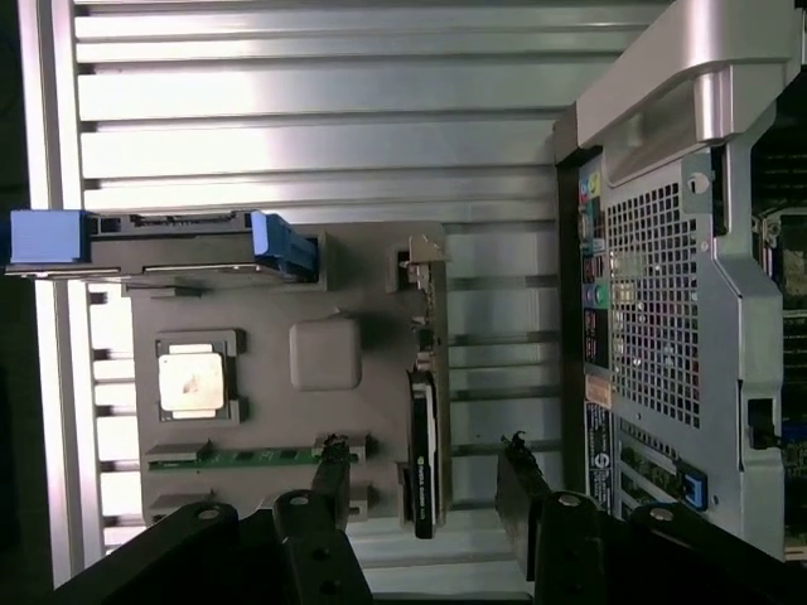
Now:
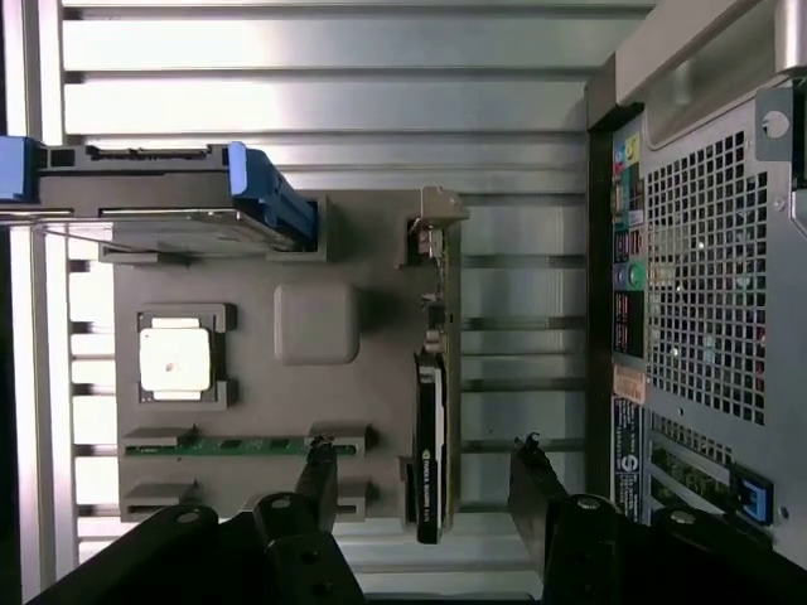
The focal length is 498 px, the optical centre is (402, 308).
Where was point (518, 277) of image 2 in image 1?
[498, 297]
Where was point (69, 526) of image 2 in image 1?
[97, 535]
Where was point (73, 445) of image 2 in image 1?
[98, 461]
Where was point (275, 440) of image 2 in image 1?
[284, 451]
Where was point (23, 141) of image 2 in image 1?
[78, 214]
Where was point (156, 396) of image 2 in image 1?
[175, 415]
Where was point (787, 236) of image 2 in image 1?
[711, 273]
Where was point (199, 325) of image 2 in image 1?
[213, 350]
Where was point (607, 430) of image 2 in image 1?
[581, 432]
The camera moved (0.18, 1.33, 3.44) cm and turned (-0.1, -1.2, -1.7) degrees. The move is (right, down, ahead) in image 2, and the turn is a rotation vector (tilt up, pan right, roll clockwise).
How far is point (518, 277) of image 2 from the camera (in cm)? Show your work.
Match in image 1: (498, 297)
Lens distortion: small
Without the rotation = (498, 297) rotated by (0.1, 1.2, 1.7) degrees = (509, 299)
Disparity in y = 299 − 277 = 22 px
Pixels from centre = 299 − 308 = -9 px
Depth = (focal length × move down − pixels from centre × move ahead) ÷ disparity = (498 × 1.33 − (-9) × 3.44) ÷ 22 = (662.34 − (-30.96)) ÷ 22 = 693.3 ÷ 22 = 31.5 cm
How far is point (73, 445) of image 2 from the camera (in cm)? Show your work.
Match in image 1: (98, 461)
Lens distortion: small
Without the rotation = (98, 461) rotated by (0.1, 1.2, 1.7) degrees = (108, 449)
Disparity in x = 108 − 73 = 35 px
Pixels from centre = 108 − 402 = -294 px
Depth = (focal length × move right − pixels from centre × move ahead) ÷ disparity = (498 × 0.18 − (-294) × 3.44) ÷ 35 = (89.64 − (-1011.36)) ÷ 35 = 1101 ÷ 35 = 31.5 cm
